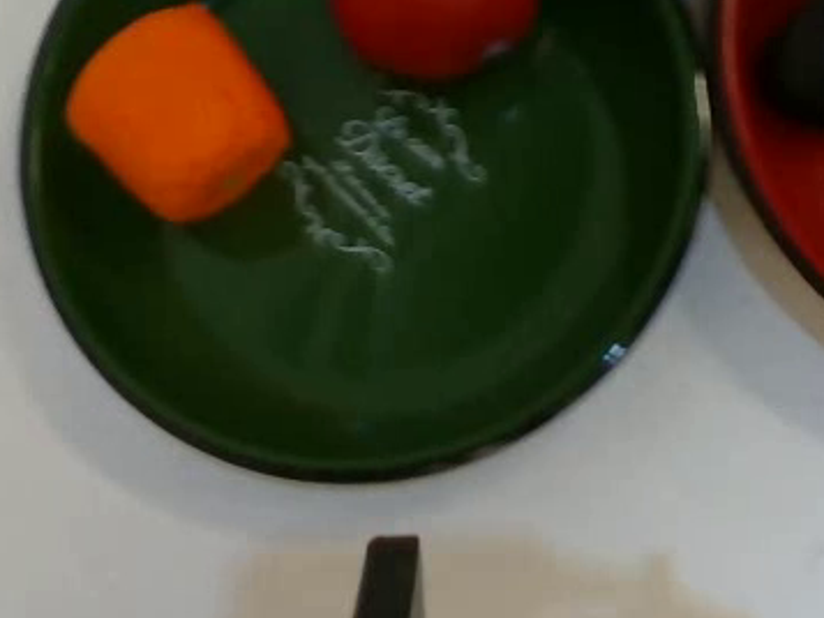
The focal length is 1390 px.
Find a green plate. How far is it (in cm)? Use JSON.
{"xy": [455, 252], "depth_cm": 46.2}
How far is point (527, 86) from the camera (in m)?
0.47
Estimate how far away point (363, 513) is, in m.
0.45
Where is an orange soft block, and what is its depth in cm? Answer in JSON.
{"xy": [174, 107], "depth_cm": 42.8}
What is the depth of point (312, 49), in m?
0.48
